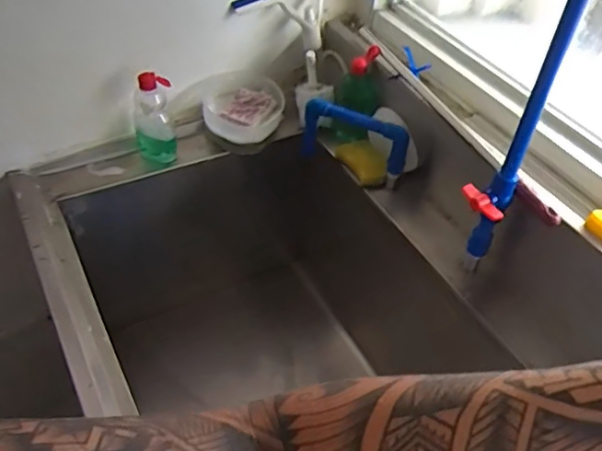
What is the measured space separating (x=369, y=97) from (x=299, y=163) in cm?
17.1

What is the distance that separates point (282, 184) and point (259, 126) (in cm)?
14.3

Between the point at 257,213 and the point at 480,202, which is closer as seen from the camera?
the point at 480,202

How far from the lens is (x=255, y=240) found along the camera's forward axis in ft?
3.829

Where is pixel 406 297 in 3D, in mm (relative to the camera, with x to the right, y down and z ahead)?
(234, 161, 1286)

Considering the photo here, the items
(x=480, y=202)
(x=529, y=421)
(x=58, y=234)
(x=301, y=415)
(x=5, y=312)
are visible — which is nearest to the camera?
(x=529, y=421)

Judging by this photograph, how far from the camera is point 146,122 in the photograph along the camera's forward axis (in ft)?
3.059

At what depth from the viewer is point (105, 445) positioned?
10.92 inches

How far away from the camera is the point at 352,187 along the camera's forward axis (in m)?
1.107

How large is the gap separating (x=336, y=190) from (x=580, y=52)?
0.619 m

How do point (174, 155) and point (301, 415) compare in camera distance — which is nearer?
point (301, 415)

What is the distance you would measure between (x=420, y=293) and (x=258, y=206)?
0.427 m

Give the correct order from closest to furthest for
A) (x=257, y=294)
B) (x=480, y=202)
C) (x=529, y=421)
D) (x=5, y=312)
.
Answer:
(x=529, y=421) < (x=480, y=202) < (x=5, y=312) < (x=257, y=294)

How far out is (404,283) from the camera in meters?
1.268

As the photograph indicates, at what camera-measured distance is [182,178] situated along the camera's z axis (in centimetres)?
97.9

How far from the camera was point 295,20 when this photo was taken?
3.313ft

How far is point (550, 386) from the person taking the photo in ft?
0.914

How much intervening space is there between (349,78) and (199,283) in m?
0.506

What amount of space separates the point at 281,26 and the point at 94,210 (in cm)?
45.0

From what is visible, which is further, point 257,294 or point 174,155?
point 257,294

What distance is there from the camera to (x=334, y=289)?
1.281 m

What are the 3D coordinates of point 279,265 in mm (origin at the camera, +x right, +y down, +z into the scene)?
(-46, 85, 1224)

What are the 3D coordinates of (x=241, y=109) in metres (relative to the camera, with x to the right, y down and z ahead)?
(-0.103, -0.203, 1.008)
